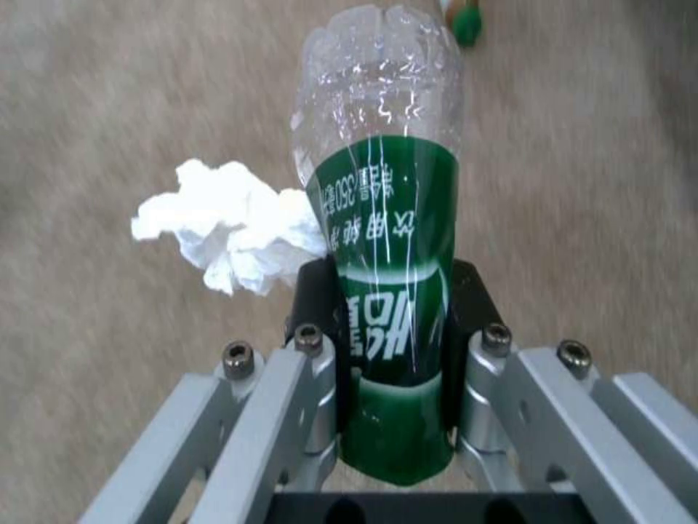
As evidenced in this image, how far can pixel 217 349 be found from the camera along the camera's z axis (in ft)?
1.201

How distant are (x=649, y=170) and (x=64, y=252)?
0.736 m

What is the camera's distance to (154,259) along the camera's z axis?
406mm

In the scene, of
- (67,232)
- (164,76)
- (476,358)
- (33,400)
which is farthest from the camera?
(164,76)

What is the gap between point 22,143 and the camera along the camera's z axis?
469 millimetres

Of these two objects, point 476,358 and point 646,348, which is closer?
point 476,358

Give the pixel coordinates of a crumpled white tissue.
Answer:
(229, 222)

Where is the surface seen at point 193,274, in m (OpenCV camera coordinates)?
(-0.180, 0.009, 0.399)

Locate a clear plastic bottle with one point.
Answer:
[382, 217]

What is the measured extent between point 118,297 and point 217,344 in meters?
0.125

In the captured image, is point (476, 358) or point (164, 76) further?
point (164, 76)

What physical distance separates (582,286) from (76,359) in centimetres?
55.0

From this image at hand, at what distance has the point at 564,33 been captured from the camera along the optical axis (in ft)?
1.878

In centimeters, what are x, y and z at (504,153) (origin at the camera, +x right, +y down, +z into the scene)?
(20.8, -11.3, 47.6)

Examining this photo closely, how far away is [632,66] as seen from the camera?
542 millimetres

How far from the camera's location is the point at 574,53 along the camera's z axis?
1.819ft

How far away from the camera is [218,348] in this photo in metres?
0.367

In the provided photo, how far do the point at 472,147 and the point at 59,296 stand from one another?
518 millimetres

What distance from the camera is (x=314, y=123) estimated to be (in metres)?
0.109
